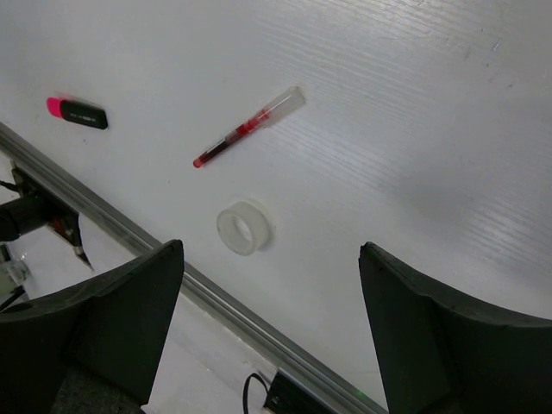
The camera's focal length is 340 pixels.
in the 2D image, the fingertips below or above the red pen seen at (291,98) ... Below.
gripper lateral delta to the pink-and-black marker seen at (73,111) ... 25.5 cm to the left.
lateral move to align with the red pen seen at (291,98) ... 1.1 cm to the right.
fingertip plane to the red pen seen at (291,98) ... 14.5 cm.
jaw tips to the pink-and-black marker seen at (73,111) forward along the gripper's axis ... 27.1 cm.
